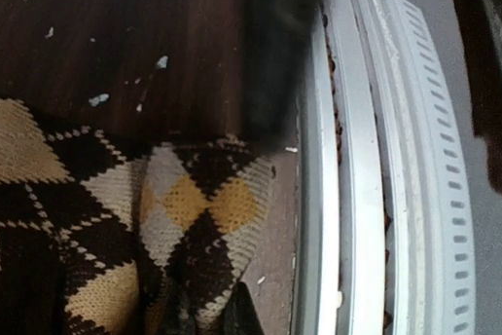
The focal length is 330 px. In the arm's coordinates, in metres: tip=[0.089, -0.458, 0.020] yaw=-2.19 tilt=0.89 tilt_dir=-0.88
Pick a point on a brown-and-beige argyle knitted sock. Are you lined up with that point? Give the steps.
Brown-and-beige argyle knitted sock: at (13, 169)
Spot straight below the gripper: (196, 292)
Gap right in the image: about -0.066 m
Gap up in the image: about 0.036 m
Image right, in the arm's axes = (cos(yaw), sin(yaw)) = (cos(-2.19), sin(-2.19)) = (-0.580, -0.814)
Image up, in the arm's axes = (-sin(yaw), cos(yaw)) = (0.814, -0.580)
Move = gap right * image right + gap up * image up = -0.066 * (-0.580, -0.814) + 0.036 * (0.814, -0.580) = (0.068, 0.033) m
New position = tip + move = (0.089, -0.458) + (0.068, 0.033) = (0.157, -0.425) m
Distance to move = sqrt(0.068^2 + 0.033^2) = 0.076 m
Lined up (within 0.02 m)? 0.076 >= 0.02, so no
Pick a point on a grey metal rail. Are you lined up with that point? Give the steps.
Grey metal rail: at (354, 179)
Spot straight below the gripper: (196, 292)
Gap right in the image: about 0.078 m
Gap up in the image: about 0.047 m
Image right, in the arm's axes = (cos(yaw), sin(yaw)) = (cos(-2.19), sin(-2.19)) = (-0.580, -0.814)
Image up, in the arm's axes = (-sin(yaw), cos(yaw)) = (0.814, -0.580)
Move = gap right * image right + gap up * image up = 0.078 * (-0.580, -0.814) + 0.047 * (0.814, -0.580) = (-0.007, -0.091) m
New position = tip + move = (0.089, -0.458) + (-0.007, -0.091) = (0.082, -0.549) m
Distance to move = sqrt((-0.007)^2 + (-0.091)^2) = 0.091 m
Lined up (within 0.02 m)? 0.091 >= 0.02, so no
